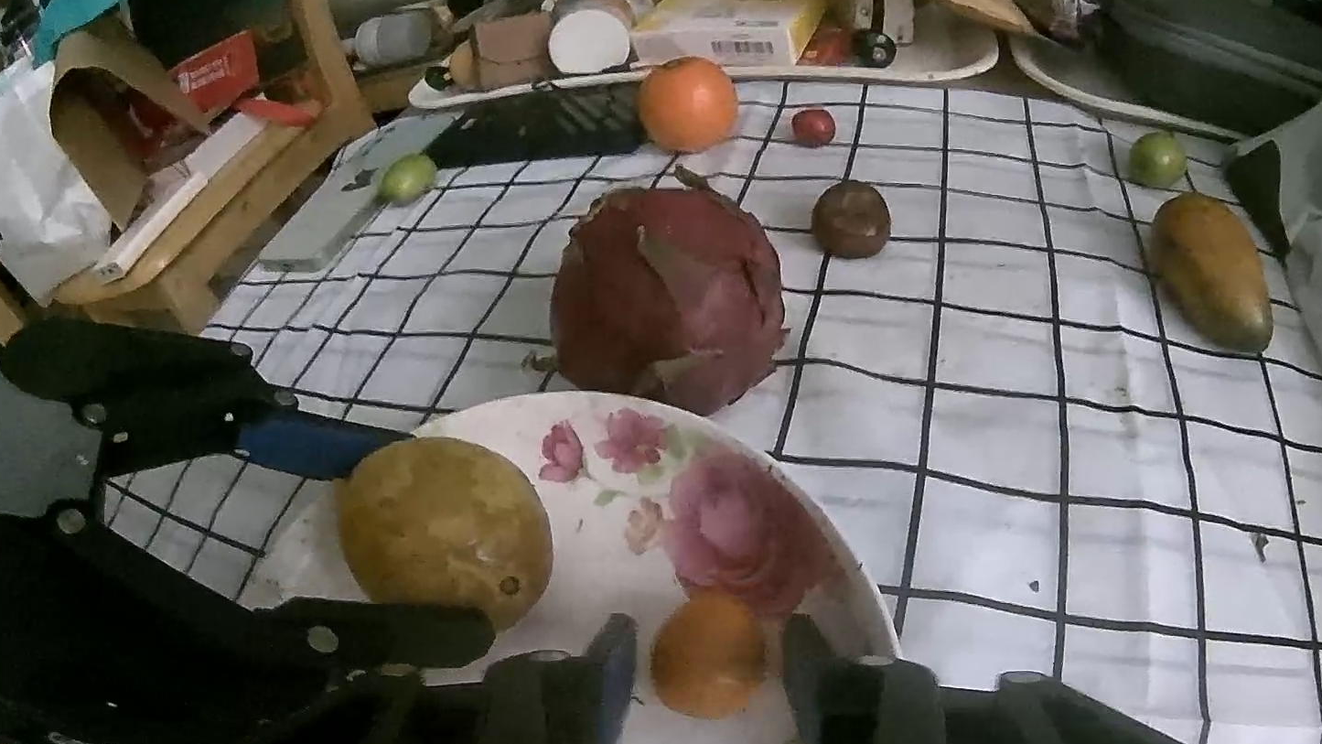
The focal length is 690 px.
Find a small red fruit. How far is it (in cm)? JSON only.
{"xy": [813, 126], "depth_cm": 31.0}
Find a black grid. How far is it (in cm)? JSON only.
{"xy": [1040, 469], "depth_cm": 19.7}
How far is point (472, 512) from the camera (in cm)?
16.3
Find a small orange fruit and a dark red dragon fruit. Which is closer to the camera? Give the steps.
Small orange fruit: at (708, 654), depth ≈ 14.1 cm
Dark red dragon fruit: at (665, 300), depth ≈ 18.2 cm
Depths: 14.1 < 18.2
Answer: small orange fruit
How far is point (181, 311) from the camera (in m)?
0.559
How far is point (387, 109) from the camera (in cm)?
79.5
